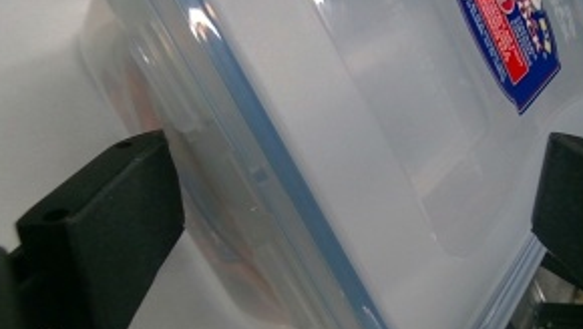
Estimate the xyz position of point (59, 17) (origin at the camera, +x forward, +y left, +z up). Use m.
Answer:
(0.126, 0.064, 0.041)

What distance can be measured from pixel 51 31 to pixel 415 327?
120 millimetres

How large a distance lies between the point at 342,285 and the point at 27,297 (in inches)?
1.93

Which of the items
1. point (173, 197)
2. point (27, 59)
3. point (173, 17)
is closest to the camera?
point (173, 17)

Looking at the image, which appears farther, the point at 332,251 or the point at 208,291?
the point at 208,291

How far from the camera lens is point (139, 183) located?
0.08 meters

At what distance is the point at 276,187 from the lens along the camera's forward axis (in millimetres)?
77

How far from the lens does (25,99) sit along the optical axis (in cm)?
11.8

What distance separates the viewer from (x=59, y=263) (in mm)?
67

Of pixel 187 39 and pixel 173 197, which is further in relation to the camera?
pixel 173 197

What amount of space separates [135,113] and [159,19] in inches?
2.23

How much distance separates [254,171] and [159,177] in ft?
0.08

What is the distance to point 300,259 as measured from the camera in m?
0.08

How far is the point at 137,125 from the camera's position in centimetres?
12.7

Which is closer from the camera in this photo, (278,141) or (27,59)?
(278,141)

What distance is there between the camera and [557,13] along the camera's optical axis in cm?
15.2

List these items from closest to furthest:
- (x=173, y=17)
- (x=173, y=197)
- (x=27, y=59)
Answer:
1. (x=173, y=17)
2. (x=173, y=197)
3. (x=27, y=59)

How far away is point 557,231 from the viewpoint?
8.9cm

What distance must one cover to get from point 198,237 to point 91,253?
0.205 ft

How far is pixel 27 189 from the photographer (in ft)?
0.37

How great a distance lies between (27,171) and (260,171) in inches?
2.79

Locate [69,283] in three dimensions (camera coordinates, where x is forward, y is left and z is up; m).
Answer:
(0.068, 0.033, -0.018)

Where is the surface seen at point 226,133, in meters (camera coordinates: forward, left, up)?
(0.077, 0.011, 0.005)
